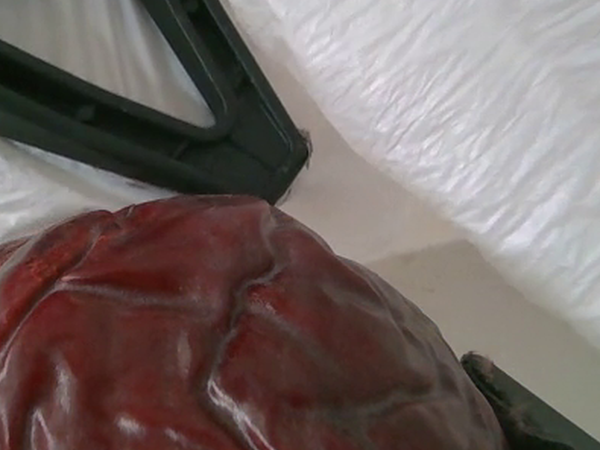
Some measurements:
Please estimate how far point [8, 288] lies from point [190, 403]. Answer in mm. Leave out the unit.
28
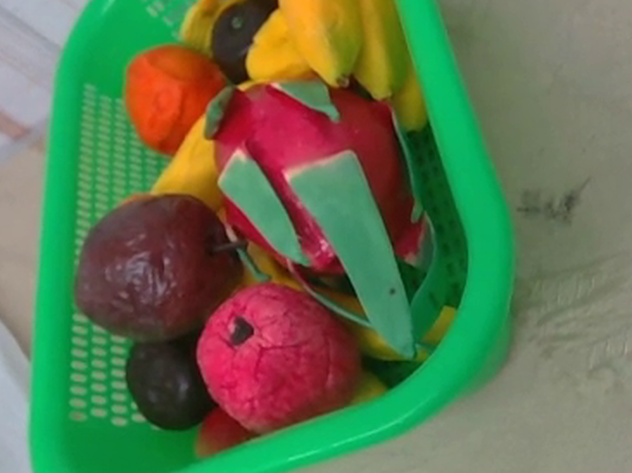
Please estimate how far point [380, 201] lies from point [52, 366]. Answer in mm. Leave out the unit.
199
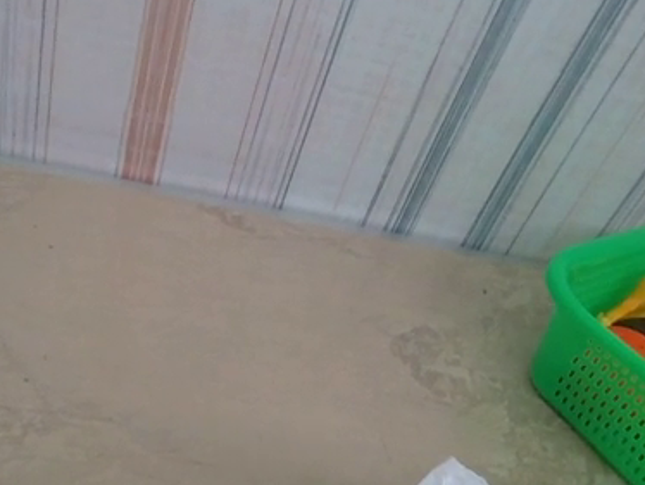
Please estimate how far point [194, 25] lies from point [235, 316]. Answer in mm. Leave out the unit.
239
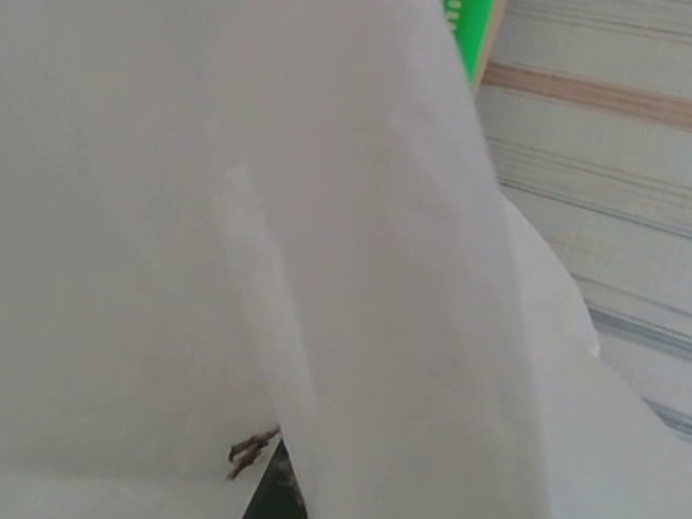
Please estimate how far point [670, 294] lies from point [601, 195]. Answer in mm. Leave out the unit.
122
